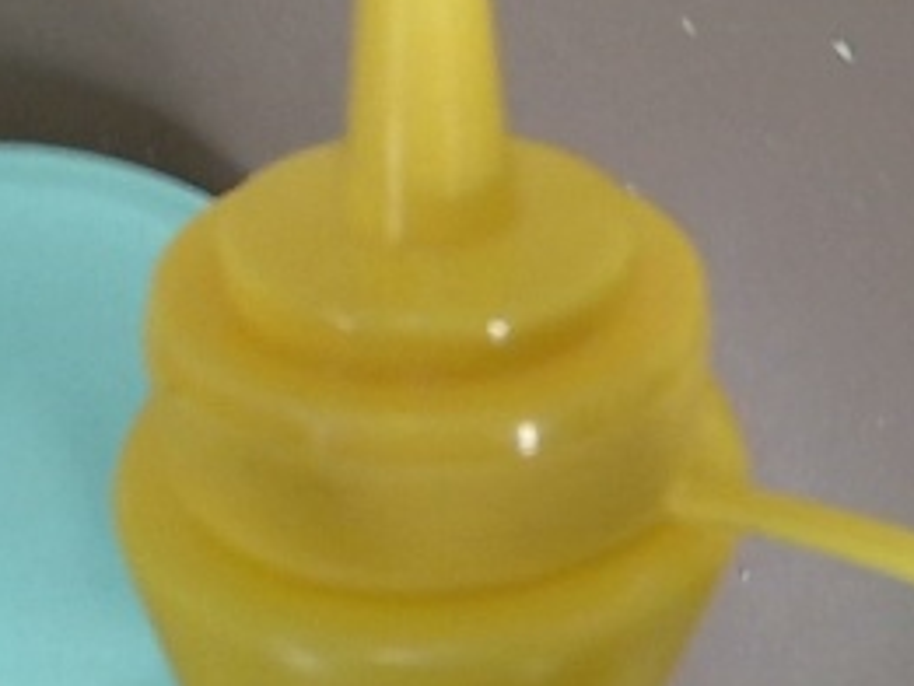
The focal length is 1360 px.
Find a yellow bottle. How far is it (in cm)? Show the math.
Location: (428, 411)
Edges: (149, 365), (703, 602)
Apparent size = √((703 - 149)² + (602 - 365)²) = 603 px
Physical size ≈ 6.9 cm
Distance = focal length · physical size / apparent size = 1360 · 6.9 / 603 = 15.6 cm
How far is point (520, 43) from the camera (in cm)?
35.1
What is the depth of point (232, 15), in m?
0.329
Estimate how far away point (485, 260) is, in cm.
17.6
